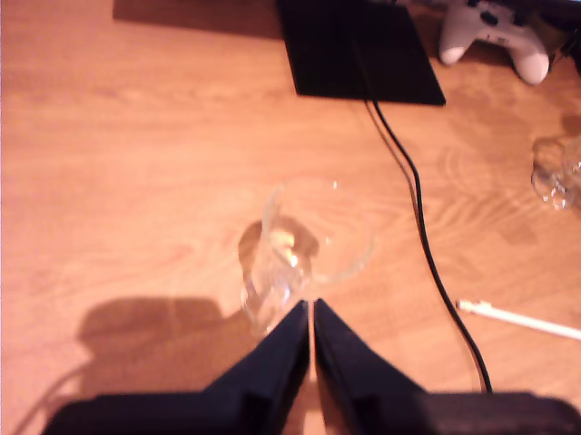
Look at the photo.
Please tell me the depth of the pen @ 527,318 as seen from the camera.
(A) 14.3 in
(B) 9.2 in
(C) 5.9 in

A

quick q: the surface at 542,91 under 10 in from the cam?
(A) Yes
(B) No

B

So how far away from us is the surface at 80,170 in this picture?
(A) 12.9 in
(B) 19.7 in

A

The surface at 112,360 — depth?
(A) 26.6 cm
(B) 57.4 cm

A

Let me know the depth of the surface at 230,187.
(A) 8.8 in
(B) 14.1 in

B

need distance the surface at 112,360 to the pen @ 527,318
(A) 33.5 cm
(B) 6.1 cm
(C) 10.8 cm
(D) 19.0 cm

A

